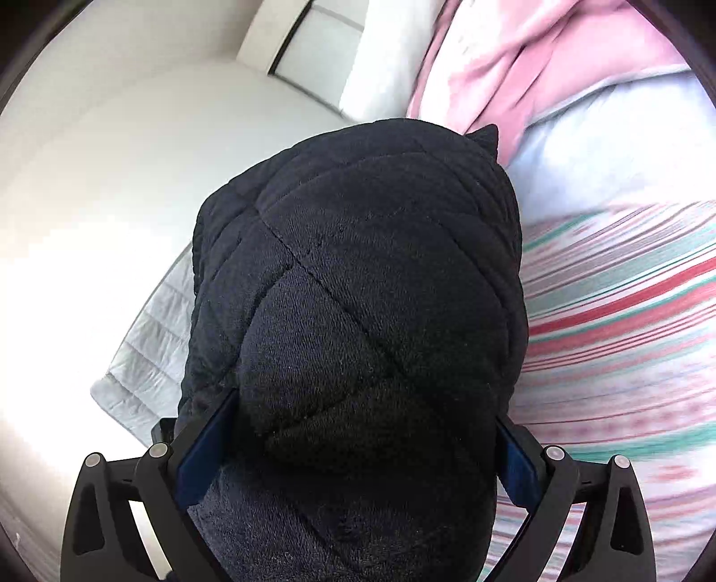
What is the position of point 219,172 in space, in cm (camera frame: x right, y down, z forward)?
(-77.5, -77.5, 127.3)

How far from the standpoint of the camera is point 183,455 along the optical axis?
61mm

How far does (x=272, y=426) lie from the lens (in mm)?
80

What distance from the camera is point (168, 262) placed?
1.046 metres

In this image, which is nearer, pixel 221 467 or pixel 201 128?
pixel 221 467

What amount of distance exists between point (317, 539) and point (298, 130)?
2.054 meters

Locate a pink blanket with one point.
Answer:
(515,67)

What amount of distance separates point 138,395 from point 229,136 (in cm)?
154.0

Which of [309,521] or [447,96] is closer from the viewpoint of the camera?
[309,521]

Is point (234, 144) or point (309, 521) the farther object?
point (234, 144)

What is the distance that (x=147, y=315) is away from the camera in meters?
0.889

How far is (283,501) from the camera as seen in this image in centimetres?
6.7

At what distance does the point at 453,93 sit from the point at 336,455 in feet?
1.215

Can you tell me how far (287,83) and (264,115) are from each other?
1.930 ft

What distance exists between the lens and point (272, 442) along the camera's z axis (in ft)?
0.256

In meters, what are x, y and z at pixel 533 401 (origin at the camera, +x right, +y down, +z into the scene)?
(0.203, 0.106, 0.259)

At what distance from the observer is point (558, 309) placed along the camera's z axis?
0.289 m

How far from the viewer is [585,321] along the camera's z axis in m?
0.242

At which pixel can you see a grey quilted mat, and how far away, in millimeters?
(148, 358), 832 millimeters
